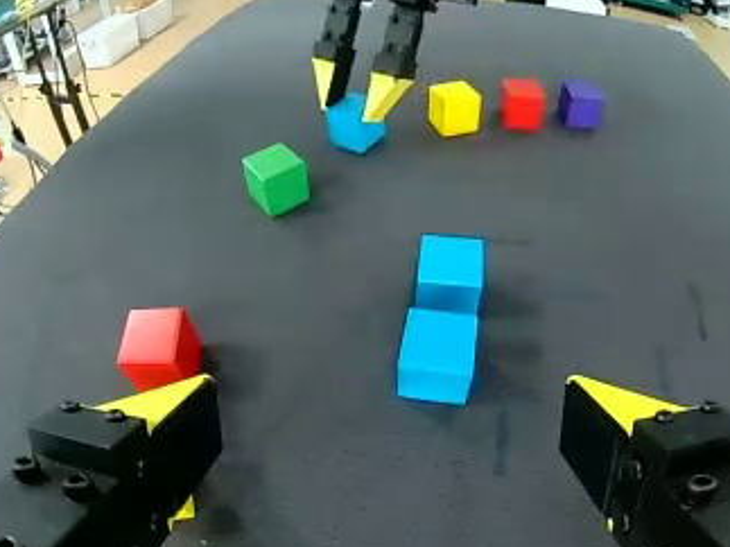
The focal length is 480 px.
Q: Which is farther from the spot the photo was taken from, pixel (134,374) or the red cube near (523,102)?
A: Looking at pixel (134,374) and the red cube near (523,102), the one further back is the red cube near (523,102).
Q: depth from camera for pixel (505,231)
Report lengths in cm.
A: From the lens, pixel (505,231) is about 27.5 cm away.
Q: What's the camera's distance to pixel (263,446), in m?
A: Pixel (263,446) lies at roughly 0.195 m from the camera.
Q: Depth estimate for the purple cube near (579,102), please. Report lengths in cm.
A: From the lens, the purple cube near (579,102) is about 33.2 cm away.
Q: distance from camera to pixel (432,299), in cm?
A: The range from the camera to pixel (432,299) is 22.5 cm.
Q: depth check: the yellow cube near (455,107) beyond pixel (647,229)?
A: Yes
